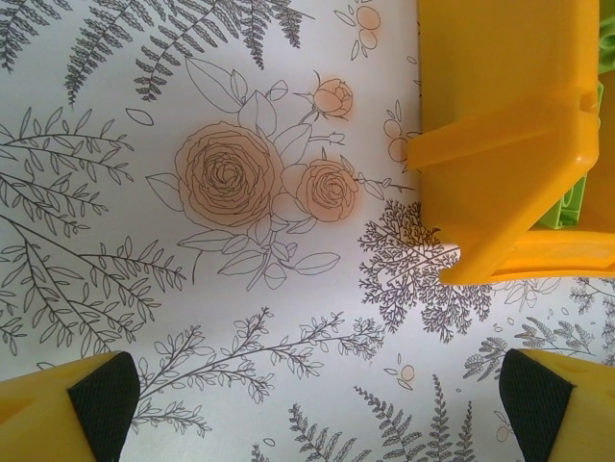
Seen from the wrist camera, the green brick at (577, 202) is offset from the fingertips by 120 millimetres to the right.
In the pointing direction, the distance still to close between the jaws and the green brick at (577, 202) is 89 millimetres.
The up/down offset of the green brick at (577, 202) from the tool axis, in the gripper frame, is 10 millimetres up.
